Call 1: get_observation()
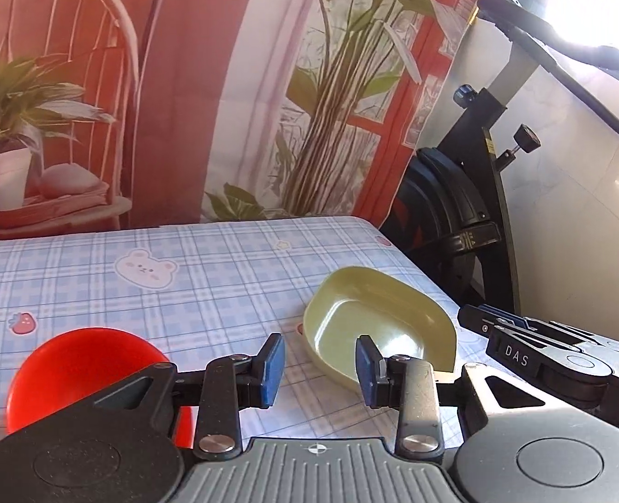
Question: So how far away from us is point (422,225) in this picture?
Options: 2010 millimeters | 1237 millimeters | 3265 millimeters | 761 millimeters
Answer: 761 millimeters

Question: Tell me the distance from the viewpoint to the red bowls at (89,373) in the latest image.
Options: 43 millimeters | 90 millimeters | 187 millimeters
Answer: 187 millimeters

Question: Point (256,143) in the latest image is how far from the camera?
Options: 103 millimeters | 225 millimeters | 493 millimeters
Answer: 493 millimeters

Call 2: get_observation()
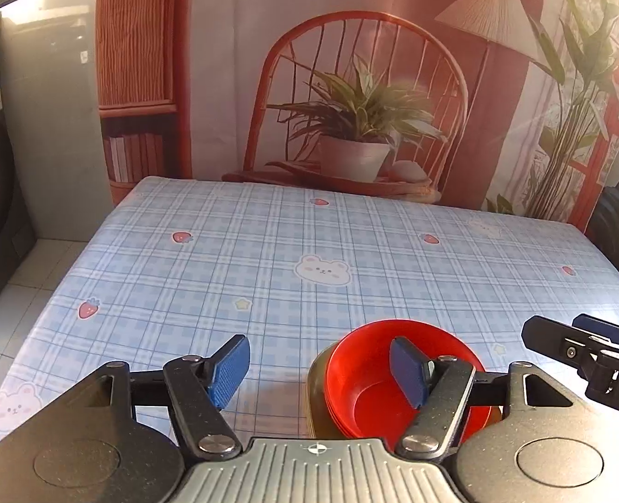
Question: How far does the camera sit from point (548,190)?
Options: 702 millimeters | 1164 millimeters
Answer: 702 millimeters

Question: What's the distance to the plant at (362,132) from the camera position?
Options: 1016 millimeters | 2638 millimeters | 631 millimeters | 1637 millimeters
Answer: 631 millimeters

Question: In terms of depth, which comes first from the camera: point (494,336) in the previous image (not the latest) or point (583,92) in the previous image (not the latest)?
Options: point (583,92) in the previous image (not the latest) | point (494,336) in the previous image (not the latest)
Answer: point (494,336) in the previous image (not the latest)

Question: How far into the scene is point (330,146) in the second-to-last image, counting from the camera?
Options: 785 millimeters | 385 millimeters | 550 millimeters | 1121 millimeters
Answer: 550 millimeters

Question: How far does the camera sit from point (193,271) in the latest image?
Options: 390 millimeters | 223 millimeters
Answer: 390 millimeters

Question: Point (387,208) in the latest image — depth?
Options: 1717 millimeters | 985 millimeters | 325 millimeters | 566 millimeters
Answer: 566 millimeters

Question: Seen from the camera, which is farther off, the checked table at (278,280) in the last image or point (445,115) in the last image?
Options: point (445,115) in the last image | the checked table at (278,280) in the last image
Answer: point (445,115) in the last image

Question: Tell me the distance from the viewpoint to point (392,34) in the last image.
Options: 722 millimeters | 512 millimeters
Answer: 512 millimeters

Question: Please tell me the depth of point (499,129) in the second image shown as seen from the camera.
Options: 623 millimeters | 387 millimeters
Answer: 623 millimeters

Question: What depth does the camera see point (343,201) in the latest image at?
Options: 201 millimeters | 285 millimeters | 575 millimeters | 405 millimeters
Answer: 575 millimeters

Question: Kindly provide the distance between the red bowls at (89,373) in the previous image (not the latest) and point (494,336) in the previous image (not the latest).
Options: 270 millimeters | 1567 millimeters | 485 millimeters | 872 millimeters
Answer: 270 millimeters

